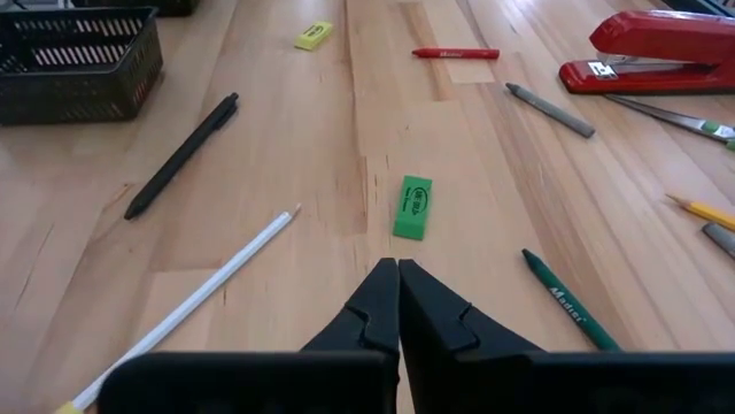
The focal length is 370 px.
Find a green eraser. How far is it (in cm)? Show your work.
Position in the image: (415, 207)
Edges: (397, 204), (427, 210)
Size in the image = √((427 − 397)² + (210 − 204)²) = 31 px
True size ≈ 2.1 cm
Distance = focal length × true size / size in the image = 370 × 2.1 / 31 = 25.1 cm
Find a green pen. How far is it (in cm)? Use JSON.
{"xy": [571, 301], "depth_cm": 20.9}
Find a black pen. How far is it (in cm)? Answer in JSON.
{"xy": [183, 155], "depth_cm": 28.5}
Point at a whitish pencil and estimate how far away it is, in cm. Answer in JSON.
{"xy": [204, 291], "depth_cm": 21.7}
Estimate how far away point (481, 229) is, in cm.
24.7
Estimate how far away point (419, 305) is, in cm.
7.7
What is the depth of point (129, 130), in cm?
31.6
